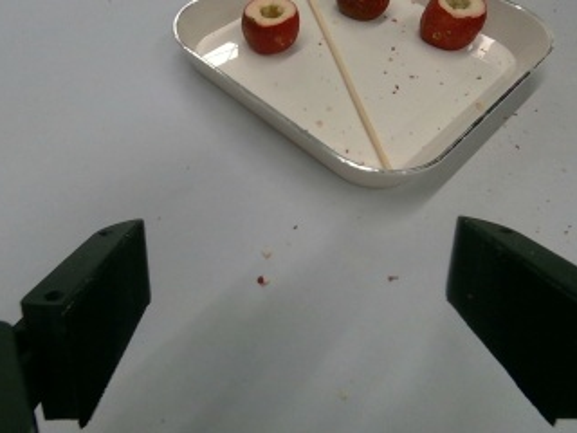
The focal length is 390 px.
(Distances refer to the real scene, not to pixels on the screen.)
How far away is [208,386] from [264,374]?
0.018 meters

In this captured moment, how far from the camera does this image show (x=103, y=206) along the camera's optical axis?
0.153m

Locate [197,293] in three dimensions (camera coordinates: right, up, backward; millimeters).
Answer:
(-32, -27, -137)

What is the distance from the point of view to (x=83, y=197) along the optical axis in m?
0.154

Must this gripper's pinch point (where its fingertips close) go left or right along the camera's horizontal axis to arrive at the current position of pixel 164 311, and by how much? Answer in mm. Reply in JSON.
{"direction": "left", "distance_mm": 43}

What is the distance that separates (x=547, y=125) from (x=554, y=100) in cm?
2.0

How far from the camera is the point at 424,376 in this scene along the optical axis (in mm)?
128

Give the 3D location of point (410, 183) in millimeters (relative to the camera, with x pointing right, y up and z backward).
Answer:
(51, 14, -170)

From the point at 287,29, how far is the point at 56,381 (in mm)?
184

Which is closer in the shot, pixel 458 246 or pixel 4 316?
pixel 458 246

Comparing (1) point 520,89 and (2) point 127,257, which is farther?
(1) point 520,89

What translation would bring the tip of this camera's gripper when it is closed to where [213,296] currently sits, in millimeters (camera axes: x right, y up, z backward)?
(-27, -21, -22)

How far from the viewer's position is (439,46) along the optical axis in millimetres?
215

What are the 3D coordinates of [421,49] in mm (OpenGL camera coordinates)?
(71, 90, -216)

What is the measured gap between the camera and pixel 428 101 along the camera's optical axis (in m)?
0.194

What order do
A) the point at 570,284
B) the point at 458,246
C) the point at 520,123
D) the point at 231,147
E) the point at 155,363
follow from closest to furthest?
1. the point at 570,284
2. the point at 458,246
3. the point at 155,363
4. the point at 231,147
5. the point at 520,123

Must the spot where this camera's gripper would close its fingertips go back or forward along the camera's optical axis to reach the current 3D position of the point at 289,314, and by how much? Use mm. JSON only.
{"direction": "forward", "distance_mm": 21}

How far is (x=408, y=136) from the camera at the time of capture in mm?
181

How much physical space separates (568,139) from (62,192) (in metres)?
0.227

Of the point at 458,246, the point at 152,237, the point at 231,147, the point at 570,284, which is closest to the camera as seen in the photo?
the point at 570,284

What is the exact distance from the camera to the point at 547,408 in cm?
7.1

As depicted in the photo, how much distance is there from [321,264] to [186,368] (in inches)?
2.34

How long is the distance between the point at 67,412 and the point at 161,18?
0.730ft

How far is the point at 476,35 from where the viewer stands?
22.7 centimetres

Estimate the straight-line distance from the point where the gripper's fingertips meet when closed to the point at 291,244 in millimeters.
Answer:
36

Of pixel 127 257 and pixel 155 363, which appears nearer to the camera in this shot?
pixel 127 257

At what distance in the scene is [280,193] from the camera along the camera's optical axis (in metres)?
0.162
